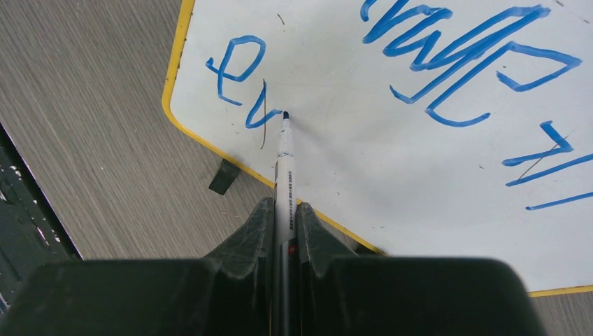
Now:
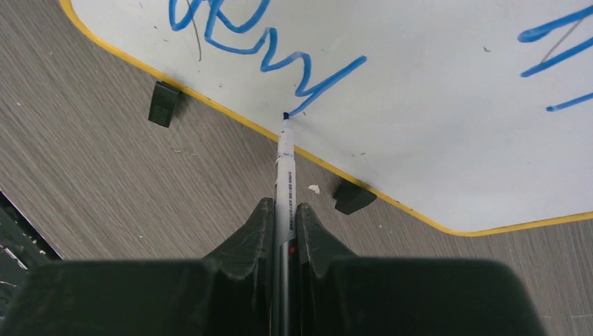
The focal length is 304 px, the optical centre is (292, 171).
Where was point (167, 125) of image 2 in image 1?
[223, 193]
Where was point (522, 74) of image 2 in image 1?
[506, 184]
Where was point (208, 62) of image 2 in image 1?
[267, 150]
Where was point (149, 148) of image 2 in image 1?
[201, 209]
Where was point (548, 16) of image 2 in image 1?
[520, 153]
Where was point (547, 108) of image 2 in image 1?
[526, 208]
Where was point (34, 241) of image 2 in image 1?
hidden
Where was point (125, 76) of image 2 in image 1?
[190, 150]
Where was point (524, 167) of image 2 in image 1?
[514, 247]
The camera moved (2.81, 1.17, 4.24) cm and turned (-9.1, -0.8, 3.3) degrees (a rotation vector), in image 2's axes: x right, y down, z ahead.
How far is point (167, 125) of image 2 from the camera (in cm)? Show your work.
Match in image 1: (223, 193)
Lens distortion: small
Without the rotation = (223, 193) rotated by (9.1, 0.8, -3.3) degrees = (227, 148)
Disparity in x = 227 - 167 = 60 px
Pixels from centre = 227 - 292 = -65 px
Depth = (focal length · move right - pixels from centre · move ahead) / disparity = (304 · 2.81 - (-65) · 4.24) / 60 = (854.24 - (-275.6)) / 60 = 1129.84 / 60 = 18.8 cm
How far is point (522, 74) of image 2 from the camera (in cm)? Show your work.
Match in image 1: (506, 184)
Lens distortion: small
Without the rotation = (506, 184) rotated by (9.1, 0.8, -3.3) degrees = (513, 123)
Disparity in y = 123 - 74 = 49 px
Pixels from centre = 123 - 171 = -48 px
Depth = (focal length · move down - pixels from centre · move ahead) / disparity = (304 · 1.17 - (-48) · 4.24) / 49 = (355.68 - (-203.52)) / 49 = 559.2 / 49 = 11.4 cm
